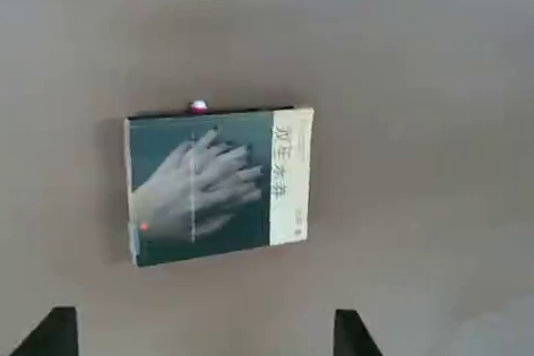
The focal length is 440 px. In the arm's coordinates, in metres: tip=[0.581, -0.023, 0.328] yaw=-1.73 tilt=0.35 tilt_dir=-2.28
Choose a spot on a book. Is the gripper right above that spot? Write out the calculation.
Book: at (218, 181)
Where the gripper would land: (136, 138)
Gap right in the picture: about 0.085 m
Gap up in the picture: about -0.058 m
Picture right, in the arm's axes = (cos(yaw), sin(yaw)) = (cos(-1.73), sin(-1.73)) = (-0.159, -0.987)
Picture up, in the arm's axes = (-sin(yaw), cos(yaw)) = (0.987, -0.159)
Move = gap right * picture right + gap up * picture up = 0.085 * (-0.159, -0.987) + (-0.058) * (0.987, -0.159) = (-0.071, -0.075) m
Target = tip + move = (0.581, -0.023) + (-0.071, -0.075) = (0.510, -0.098) m
Length of the move = sqrt((-0.071)^2 + (-0.075)^2) = 0.103 m
Lined up (within 0.02 m)? 0.103 >= 0.02, so no
